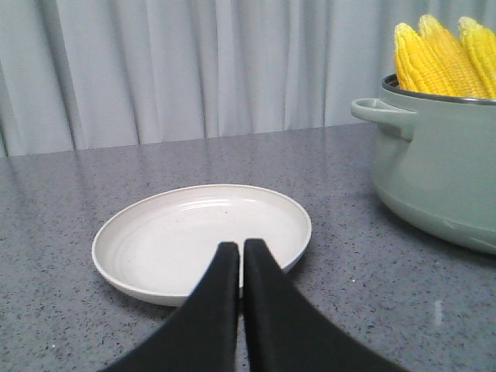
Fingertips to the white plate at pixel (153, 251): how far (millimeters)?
About 254 mm from the white plate at pixel (153, 251).
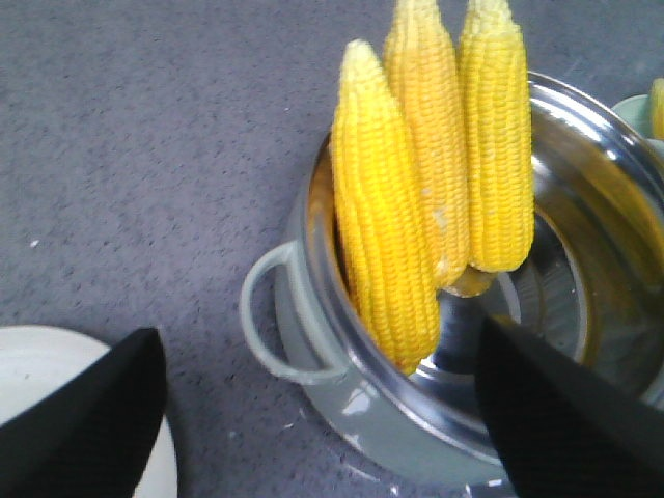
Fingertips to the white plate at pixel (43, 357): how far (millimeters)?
About 275 mm from the white plate at pixel (43, 357).
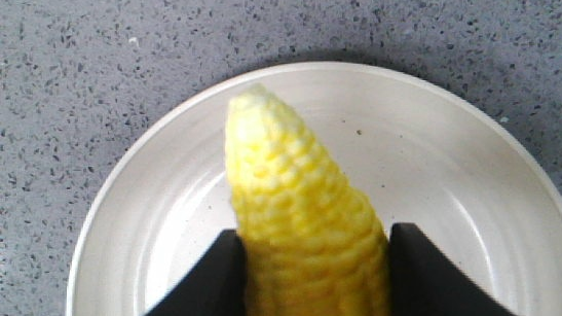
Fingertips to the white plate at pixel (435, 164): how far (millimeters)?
About 96 mm from the white plate at pixel (435, 164).
